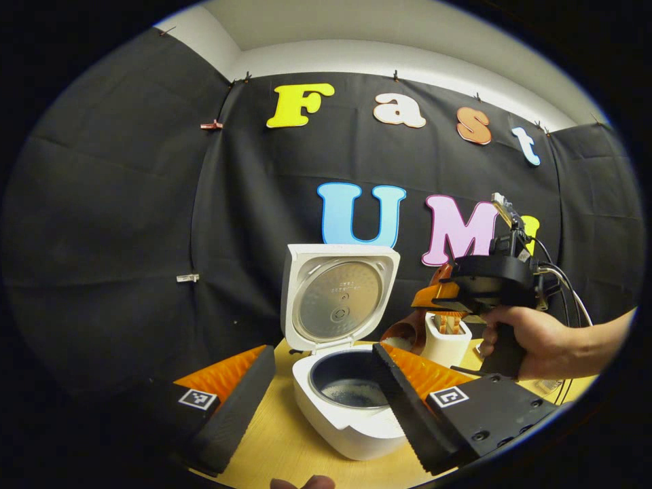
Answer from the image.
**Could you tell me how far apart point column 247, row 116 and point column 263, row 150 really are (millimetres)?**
242

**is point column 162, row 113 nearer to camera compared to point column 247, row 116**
yes

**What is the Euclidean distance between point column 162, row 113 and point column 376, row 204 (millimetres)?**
900

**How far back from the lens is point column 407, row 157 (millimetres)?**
764

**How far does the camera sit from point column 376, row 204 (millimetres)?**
778

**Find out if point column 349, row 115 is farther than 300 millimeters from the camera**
yes

